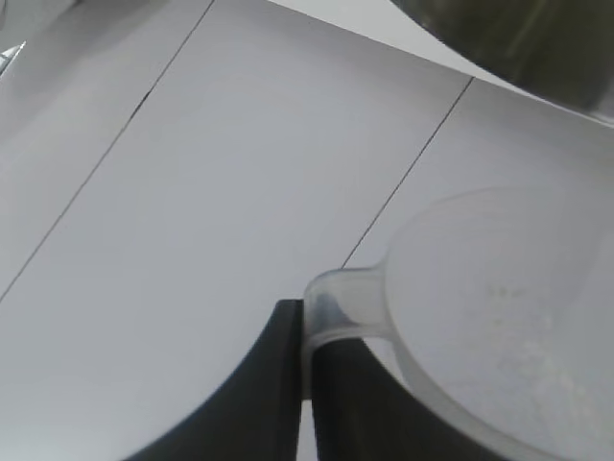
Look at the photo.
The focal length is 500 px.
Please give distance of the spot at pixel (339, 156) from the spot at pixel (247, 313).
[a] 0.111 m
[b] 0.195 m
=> [b] 0.195 m
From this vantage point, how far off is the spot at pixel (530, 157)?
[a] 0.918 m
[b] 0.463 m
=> [b] 0.463 m
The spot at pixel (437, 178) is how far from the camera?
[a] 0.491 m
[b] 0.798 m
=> [a] 0.491 m
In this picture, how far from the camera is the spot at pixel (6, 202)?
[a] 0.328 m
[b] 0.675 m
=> [b] 0.675 m
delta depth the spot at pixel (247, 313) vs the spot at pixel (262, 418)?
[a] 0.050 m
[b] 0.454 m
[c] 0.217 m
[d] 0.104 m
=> [b] 0.454 m
